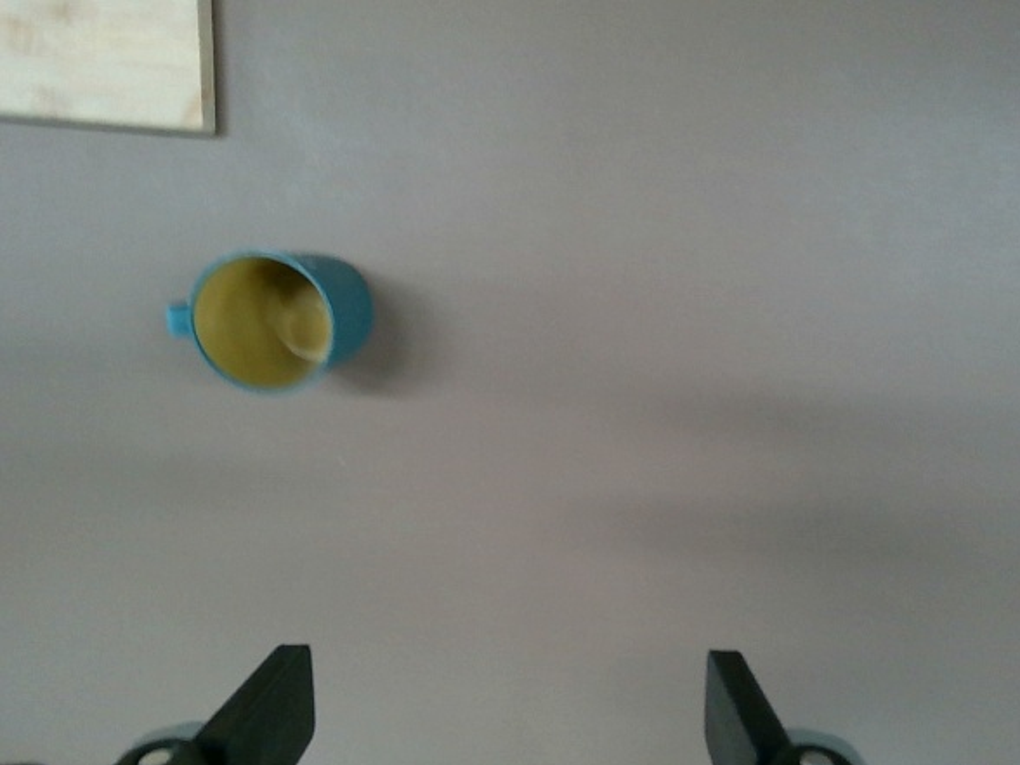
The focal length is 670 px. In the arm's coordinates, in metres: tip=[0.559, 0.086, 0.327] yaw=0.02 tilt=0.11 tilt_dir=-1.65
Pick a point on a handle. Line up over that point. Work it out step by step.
Handle: at (179, 316)
Where the gripper would land: (544, 400)
Gap right in the picture: about -0.213 m
Gap up in the picture: about 0.069 m
Picture right, in the arm's axes = (cos(yaw), sin(yaw)) = (cos(0.02), sin(0.02)) = (1.000, 0.020)
Picture up, in the arm's axes = (-sin(yaw), cos(yaw)) = (-0.020, 1.000)
Move = gap right * picture right + gap up * picture up = -0.213 * (1.000, 0.020) + 0.069 * (-0.020, 1.000) = (-0.214, 0.065) m
Target = tip + move = (0.559, 0.086) + (-0.214, 0.065) = (0.345, 0.151) m
Distance to move = sqrt((-0.214)^2 + 0.065^2) = 0.224 m
Already lined up (within 0.02 m)? 0.224 >= 0.02, so no
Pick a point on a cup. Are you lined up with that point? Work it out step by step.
Cup: at (271, 316)
Where the gripper would land: (544, 400)
Gap right in the picture: about -0.190 m
Gap up in the picture: about 0.064 m
Picture right, in the arm's axes = (cos(yaw), sin(yaw)) = (cos(0.02), sin(0.02)) = (1.000, 0.020)
Picture up, in the arm's axes = (-sin(yaw), cos(yaw)) = (-0.020, 1.000)
Move = gap right * picture right + gap up * picture up = -0.190 * (1.000, 0.020) + 0.064 * (-0.020, 1.000) = (-0.191, 0.060) m
Target = tip + move = (0.559, 0.086) + (-0.191, 0.060) = (0.368, 0.146) m
Distance to move = sqrt((-0.191)^2 + 0.060^2) = 0.200 m
Lined up (within 0.02 m)? 0.200 >= 0.02, so no
